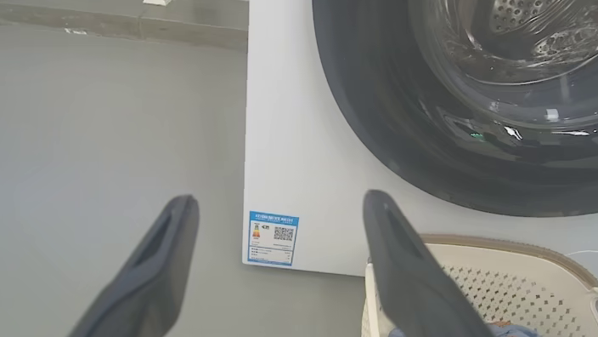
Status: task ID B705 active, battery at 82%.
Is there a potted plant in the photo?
No, there is no potted plant in view.
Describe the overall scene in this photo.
A white front-loading washing machine with a dark round door stands on a plain grey floor, with a label stuck near one corner. A cream basket with small holes sits next to it, with some fabric inside. Two dark gripper fingers reach in from the bottom of the view.
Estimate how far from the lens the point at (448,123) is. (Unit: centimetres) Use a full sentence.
In this image, the depth of the point at (448,123) is roughly 41.6 cm.
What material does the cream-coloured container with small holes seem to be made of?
It seems to be made of plastic.
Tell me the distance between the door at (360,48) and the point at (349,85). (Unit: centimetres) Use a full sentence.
The distance of the door at (360,48) from the point at (349,85) is about 3.6 cm.
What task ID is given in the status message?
The task ID is B705.
